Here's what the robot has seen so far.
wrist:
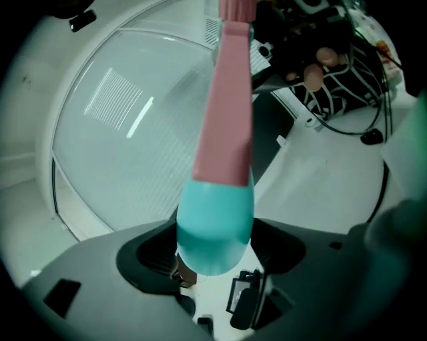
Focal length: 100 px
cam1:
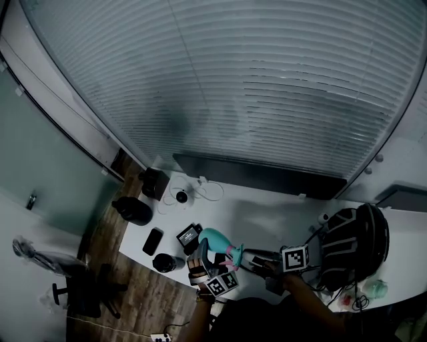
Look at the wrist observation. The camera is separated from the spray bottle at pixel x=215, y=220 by 5.9 centimeters.
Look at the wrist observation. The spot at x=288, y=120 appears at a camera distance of 43.0 centimeters.
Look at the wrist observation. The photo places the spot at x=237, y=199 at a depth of 6.3 centimeters.
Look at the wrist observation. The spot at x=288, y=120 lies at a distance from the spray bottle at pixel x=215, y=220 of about 61.9 centimeters.
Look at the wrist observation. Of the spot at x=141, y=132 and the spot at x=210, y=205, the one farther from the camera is the spot at x=141, y=132.
